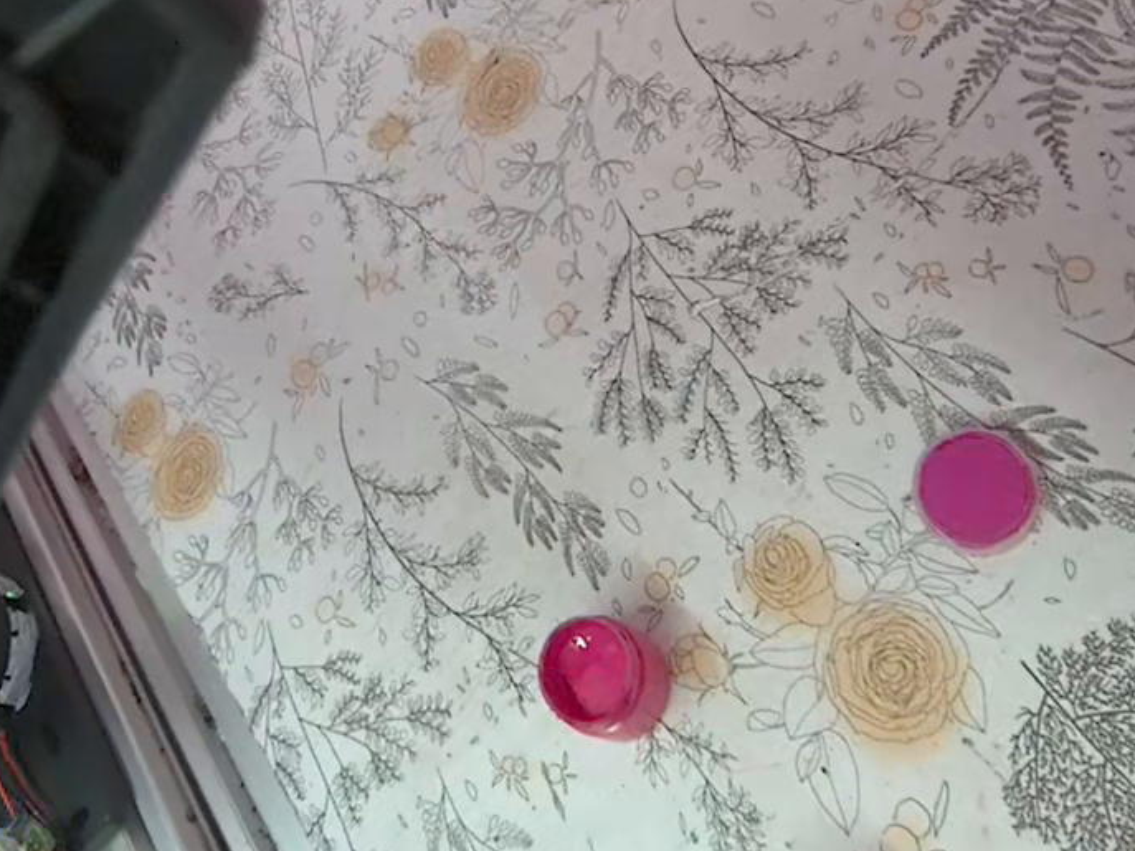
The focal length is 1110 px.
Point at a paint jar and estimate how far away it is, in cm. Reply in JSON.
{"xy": [598, 665], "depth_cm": 33.2}
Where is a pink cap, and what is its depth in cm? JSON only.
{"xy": [973, 486], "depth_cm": 31.8}
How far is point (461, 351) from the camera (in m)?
0.429
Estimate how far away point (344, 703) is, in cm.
39.7
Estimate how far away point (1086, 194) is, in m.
0.345
